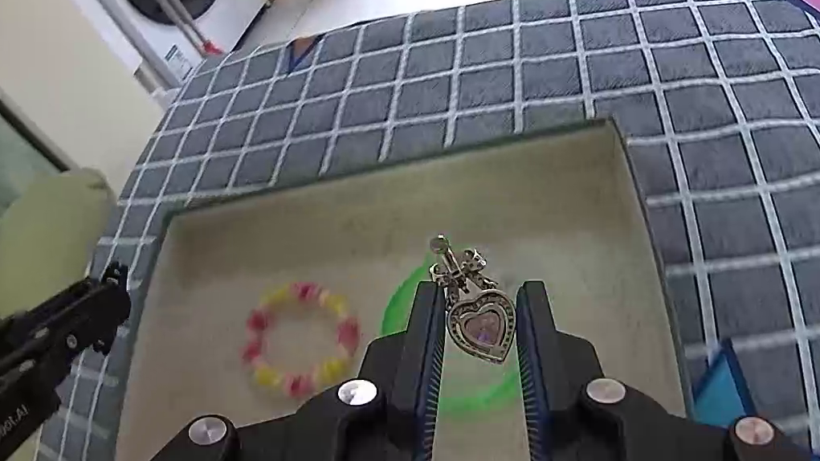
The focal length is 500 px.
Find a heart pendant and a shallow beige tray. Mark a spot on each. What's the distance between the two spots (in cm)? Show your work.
Heart pendant: pixel (483, 324), depth ~ 12.3 cm
Shallow beige tray: pixel (550, 208), depth ~ 24.3 cm
Difference across the image ~ 4.1 cm
Depth difference = 24.3 - 12.3 = 12.0 cm
Straight-line distance = sqrt(difference across the image**2 + depth difference**2) = sqrt(4.1**2 + 12.0**2) = 12.7 cm
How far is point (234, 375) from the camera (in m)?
0.23
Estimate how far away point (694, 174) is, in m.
0.24
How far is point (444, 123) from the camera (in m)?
0.31
